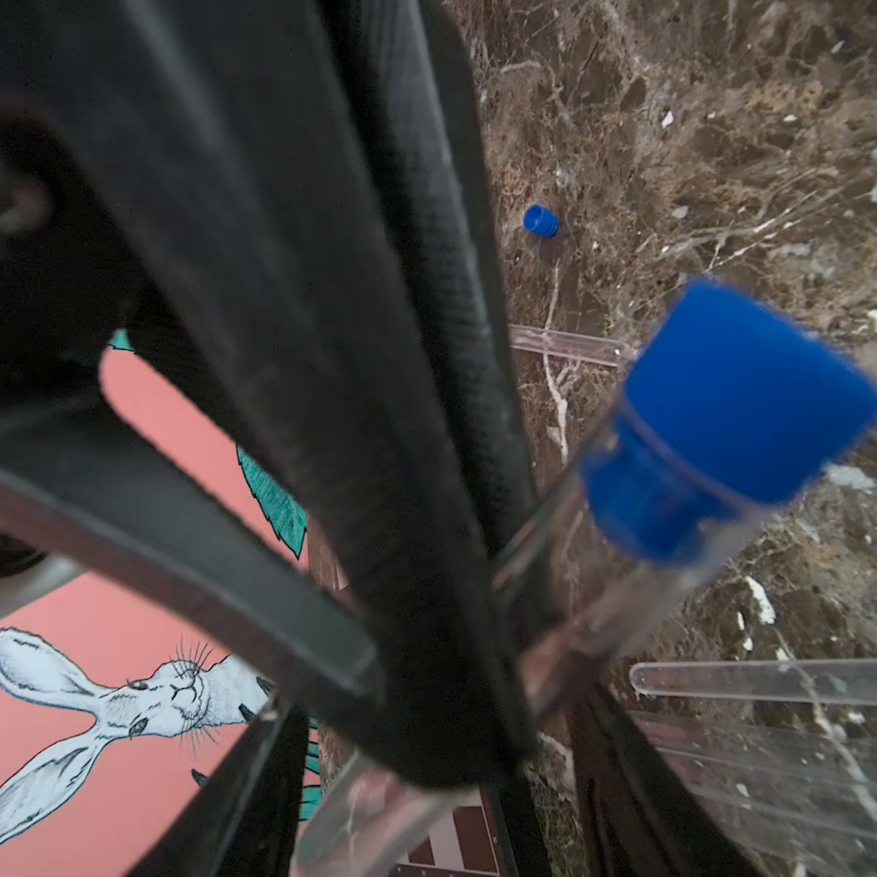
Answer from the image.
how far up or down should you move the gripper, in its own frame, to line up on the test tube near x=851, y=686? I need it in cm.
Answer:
Go 8.4 cm down.
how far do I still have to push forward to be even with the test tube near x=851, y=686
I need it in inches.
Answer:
Estimated 2.6 in.
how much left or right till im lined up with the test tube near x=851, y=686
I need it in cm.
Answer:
From here, 16.4 cm right.
